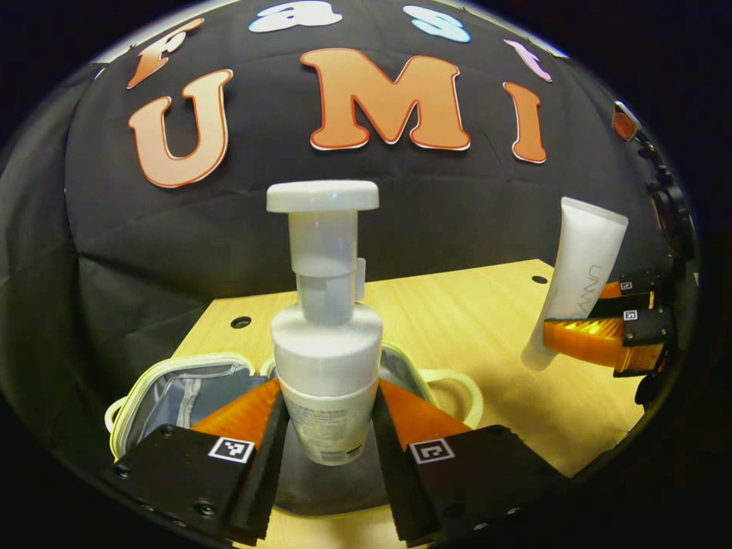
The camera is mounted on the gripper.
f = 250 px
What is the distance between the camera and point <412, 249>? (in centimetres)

Roughly 66.1 cm from the viewpoint.

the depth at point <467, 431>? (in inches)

Maybe 2.7 in.

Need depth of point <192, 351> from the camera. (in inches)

Somewhere near 16.6 in.

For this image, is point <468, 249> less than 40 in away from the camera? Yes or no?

yes

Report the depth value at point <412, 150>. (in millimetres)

505 mm or so.

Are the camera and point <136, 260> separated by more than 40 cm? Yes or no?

yes

